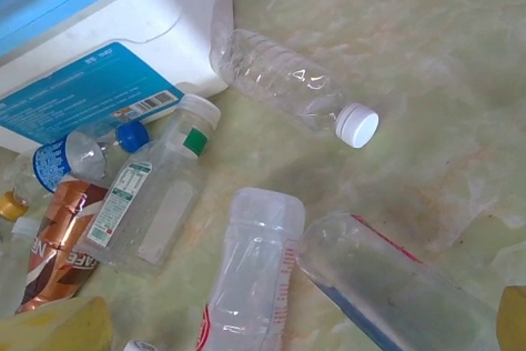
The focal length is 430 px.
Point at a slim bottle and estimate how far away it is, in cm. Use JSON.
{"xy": [263, 70], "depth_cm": 38.0}
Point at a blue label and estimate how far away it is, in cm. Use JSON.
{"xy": [51, 166], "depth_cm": 43.1}
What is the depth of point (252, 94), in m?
0.402
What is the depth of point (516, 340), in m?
0.086
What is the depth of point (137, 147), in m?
0.434
